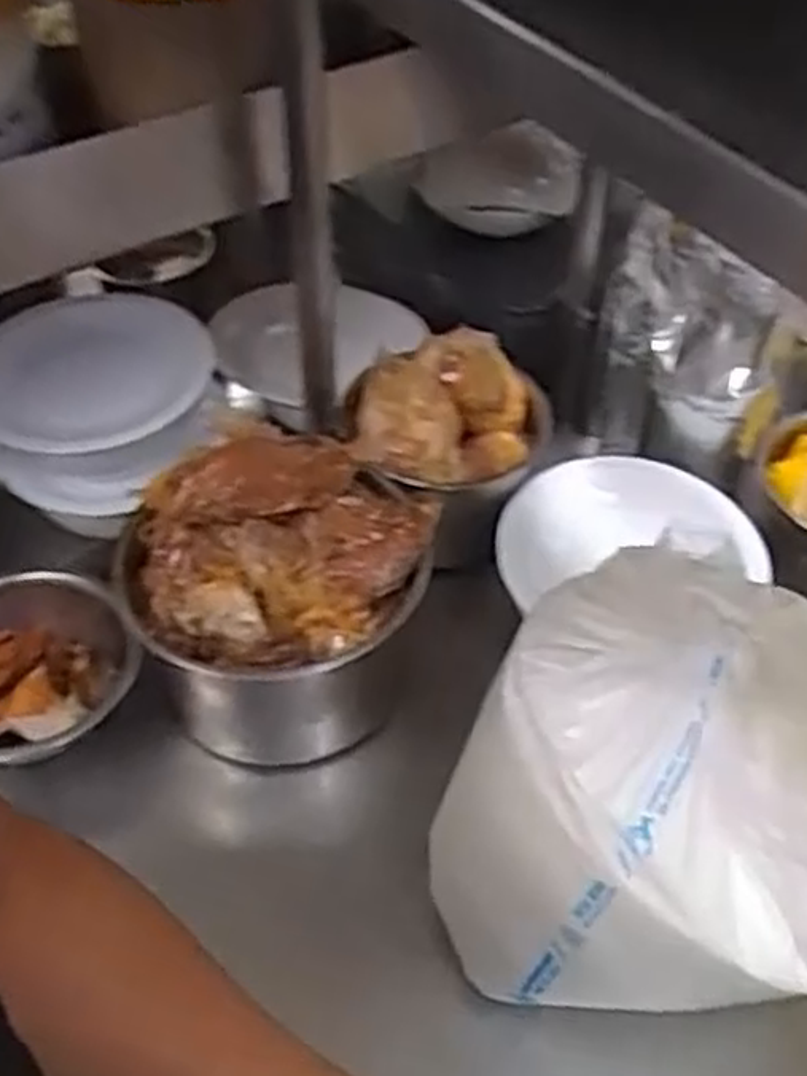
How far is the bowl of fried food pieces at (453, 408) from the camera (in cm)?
82.4
